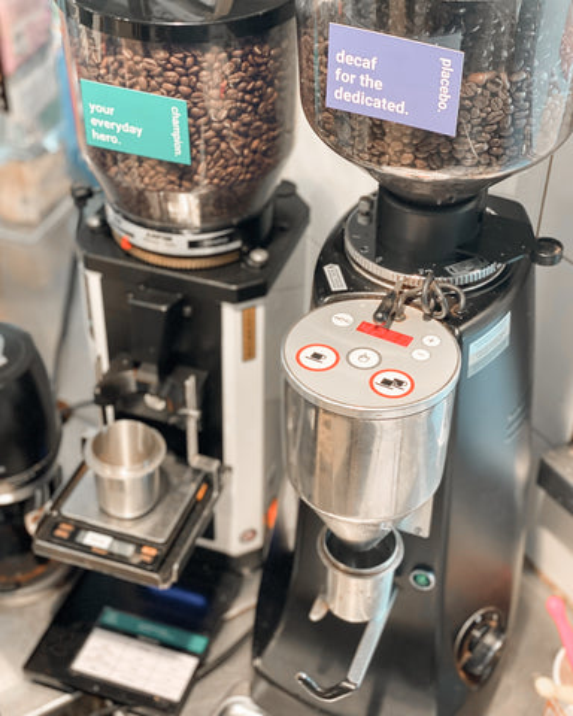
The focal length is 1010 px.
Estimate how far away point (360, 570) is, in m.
0.734
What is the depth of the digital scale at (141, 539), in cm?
88.4
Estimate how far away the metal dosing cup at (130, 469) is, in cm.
88.9
